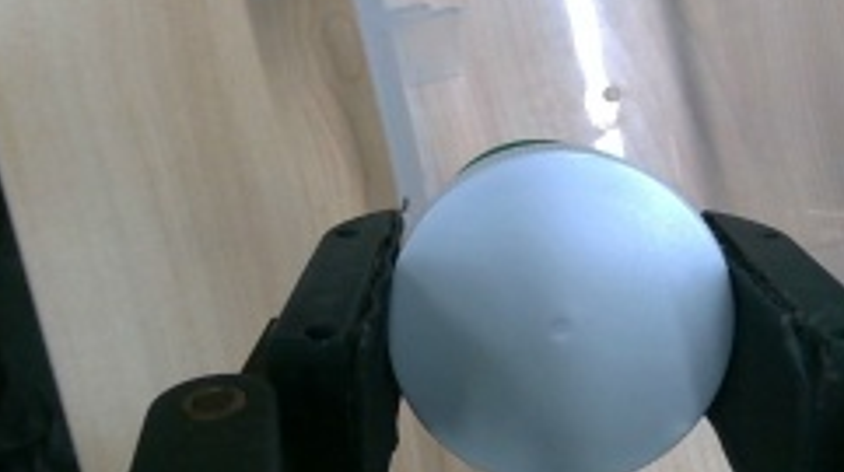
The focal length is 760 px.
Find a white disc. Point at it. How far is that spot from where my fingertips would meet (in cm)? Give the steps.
Where the fingertips would meet: at (545, 267), depth ≈ 11.2 cm
White disc: at (562, 302), depth ≈ 8.4 cm
Ahead = object depth − fingertip depth = 8.4 − 11.2 = -2.8 cm
Right of the fingertips ≈ 0.0 cm
Down from the fingertips ≈ 0.2 cm
Distance = √(ahead² + right² + down²) = √((-2.8)² + 0.0² + 0.2²) = 2.8 cm
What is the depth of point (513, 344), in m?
0.085
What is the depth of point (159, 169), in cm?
27.1
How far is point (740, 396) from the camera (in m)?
0.085
